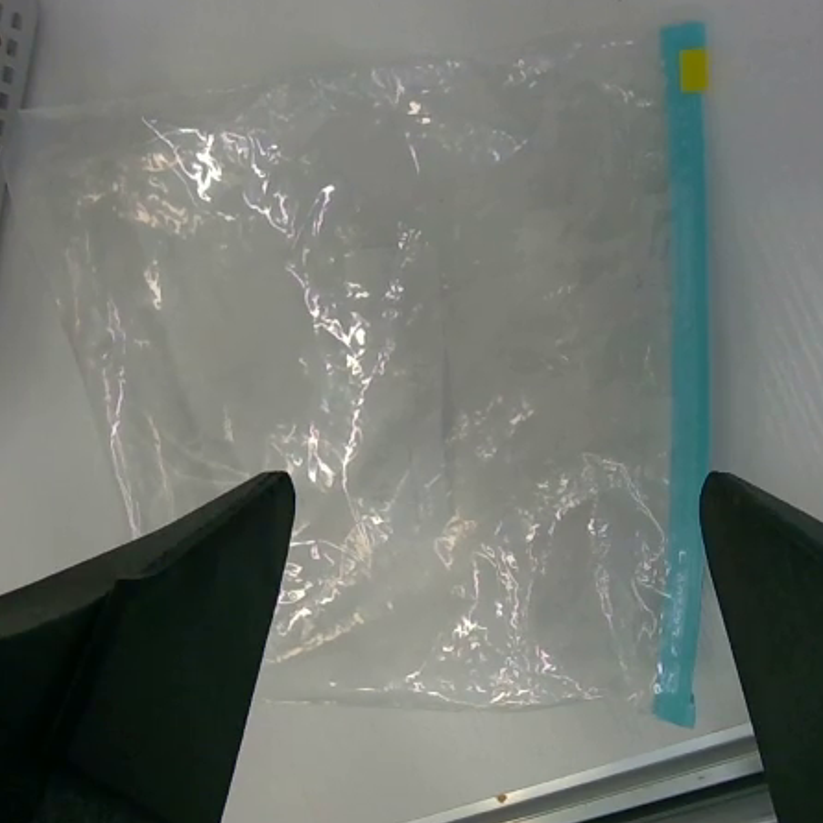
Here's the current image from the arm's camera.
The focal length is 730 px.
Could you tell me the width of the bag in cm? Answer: About 24.9 cm
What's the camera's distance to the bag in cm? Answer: About 29.8 cm
